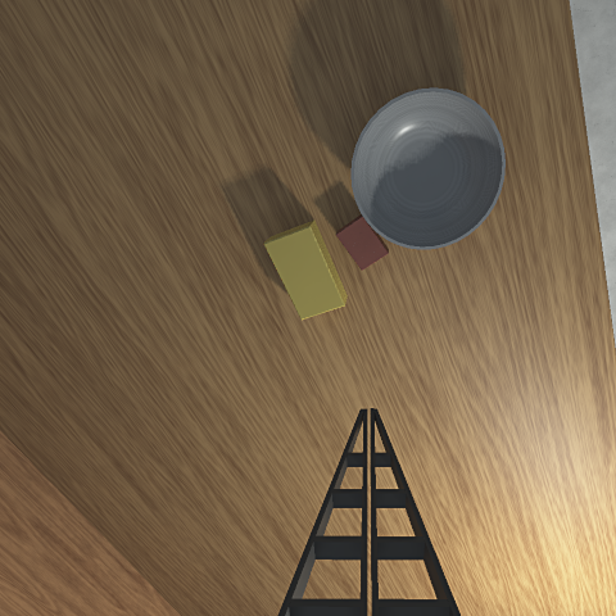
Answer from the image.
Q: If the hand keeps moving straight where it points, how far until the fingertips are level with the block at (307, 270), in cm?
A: 25 cm
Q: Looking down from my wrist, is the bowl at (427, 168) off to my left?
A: no
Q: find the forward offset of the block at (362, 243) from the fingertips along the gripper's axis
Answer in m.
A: 0.26 m
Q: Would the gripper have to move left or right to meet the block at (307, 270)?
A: left
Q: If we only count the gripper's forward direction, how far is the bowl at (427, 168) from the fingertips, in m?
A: 0.27 m
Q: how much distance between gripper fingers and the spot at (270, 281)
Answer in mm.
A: 308 mm
